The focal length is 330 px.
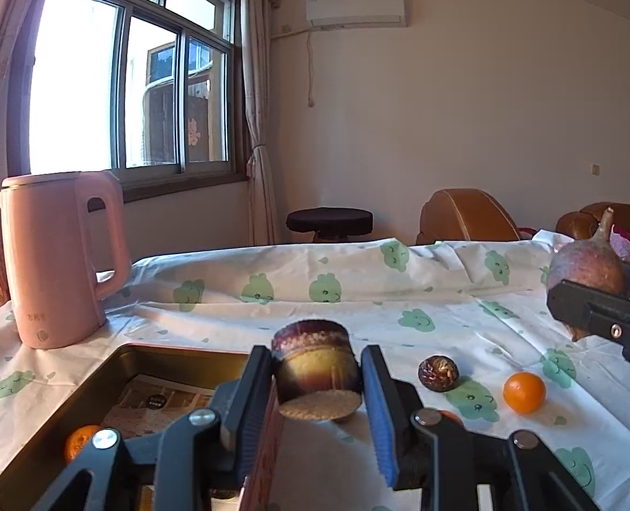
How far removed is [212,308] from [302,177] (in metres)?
2.347

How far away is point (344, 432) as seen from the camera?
219 mm

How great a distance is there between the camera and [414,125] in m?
2.330

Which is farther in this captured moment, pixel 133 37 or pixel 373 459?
pixel 133 37

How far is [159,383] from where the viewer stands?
0.260 meters

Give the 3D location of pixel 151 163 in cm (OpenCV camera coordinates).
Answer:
(-86.1, -49.3, 154.7)

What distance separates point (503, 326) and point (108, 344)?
1.579 ft

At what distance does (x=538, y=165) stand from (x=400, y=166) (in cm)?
117.2

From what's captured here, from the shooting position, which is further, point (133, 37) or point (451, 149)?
point (451, 149)

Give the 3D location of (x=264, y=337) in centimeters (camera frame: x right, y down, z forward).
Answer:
(-5.5, 8.8, 34.6)

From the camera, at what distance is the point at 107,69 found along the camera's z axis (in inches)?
44.38

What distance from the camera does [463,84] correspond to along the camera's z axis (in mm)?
2138

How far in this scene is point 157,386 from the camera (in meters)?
0.257

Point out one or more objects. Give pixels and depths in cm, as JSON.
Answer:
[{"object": "cut chunk", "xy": [317, 369], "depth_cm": 10.7}]

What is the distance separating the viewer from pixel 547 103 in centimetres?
198.0

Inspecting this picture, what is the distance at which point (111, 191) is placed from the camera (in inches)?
13.69

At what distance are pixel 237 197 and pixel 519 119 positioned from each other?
2.276 m
